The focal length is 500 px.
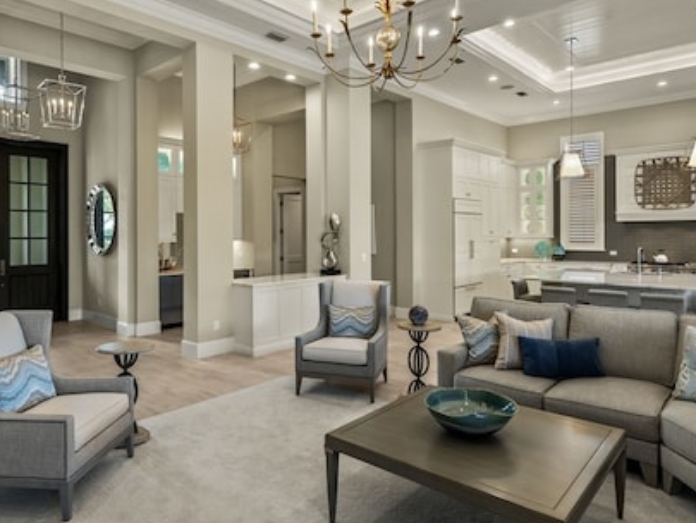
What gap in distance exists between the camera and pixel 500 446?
7.59 feet

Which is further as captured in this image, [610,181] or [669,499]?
[610,181]

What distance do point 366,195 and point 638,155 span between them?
5.00 metres

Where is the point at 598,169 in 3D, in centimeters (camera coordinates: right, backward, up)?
(451, -888, 166)

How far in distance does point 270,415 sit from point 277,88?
580 centimetres

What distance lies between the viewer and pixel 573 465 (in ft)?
6.99

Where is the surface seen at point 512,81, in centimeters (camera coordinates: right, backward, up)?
(248, -736, 270)

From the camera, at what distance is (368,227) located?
23.0ft

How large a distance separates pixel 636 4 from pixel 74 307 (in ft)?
28.3

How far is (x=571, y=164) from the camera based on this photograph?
6.47m

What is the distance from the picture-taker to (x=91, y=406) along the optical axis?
2.82 meters

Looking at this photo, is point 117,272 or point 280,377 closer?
point 280,377

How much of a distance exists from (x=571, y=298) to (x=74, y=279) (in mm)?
7152

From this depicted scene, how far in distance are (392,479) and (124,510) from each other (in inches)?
55.7

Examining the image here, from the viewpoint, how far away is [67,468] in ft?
8.05

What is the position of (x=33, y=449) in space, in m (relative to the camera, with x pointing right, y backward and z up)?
(-1.53, -2.45, -0.91)

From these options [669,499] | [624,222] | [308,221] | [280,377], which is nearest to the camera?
[669,499]

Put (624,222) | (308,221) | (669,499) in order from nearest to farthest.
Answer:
1. (669,499)
2. (308,221)
3. (624,222)

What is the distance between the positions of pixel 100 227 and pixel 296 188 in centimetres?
352

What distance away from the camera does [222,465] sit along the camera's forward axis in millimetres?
3045

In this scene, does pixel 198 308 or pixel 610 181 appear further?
pixel 610 181

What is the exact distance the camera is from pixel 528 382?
10.6 ft

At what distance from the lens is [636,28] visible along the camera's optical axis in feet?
19.6
